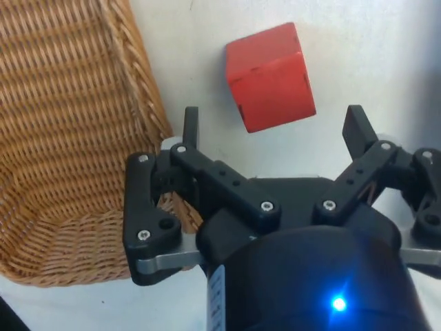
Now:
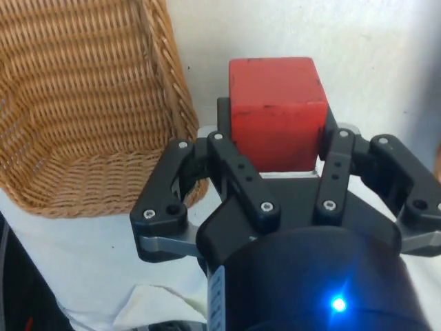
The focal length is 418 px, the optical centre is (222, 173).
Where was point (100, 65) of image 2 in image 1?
[85, 125]
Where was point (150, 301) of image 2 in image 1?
out of view
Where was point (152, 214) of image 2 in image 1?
moved
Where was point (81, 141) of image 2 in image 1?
[70, 201]
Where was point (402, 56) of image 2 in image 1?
[409, 96]
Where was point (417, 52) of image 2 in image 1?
[425, 91]
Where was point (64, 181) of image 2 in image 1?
[54, 244]
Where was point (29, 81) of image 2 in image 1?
[10, 144]
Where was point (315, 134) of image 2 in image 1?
hidden
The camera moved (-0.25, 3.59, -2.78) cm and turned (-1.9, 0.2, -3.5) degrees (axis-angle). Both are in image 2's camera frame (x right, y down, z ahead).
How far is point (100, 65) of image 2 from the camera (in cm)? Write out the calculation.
Match in image 1: (85, 125)
Lens distortion: small
Corrected for the turn = (85, 125) rotated by (1.9, -0.2, 3.5) degrees = (86, 102)
Shift in y = 102 - 65 = 37 px
Pixels from centre = 102 - 173 = -71 px
Depth = (focal length · move down - pixels from centre · move ahead) / shift = (418 · 3.59 - (-71) · (-2.78)) / 37 = (1500.62 - 197.38) / 37 = 1303.24 / 37 = 35.2 cm
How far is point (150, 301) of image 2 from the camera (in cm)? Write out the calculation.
Match in image 1: out of view, so can't triangulate
Depth by eye ≈ 62.3 cm
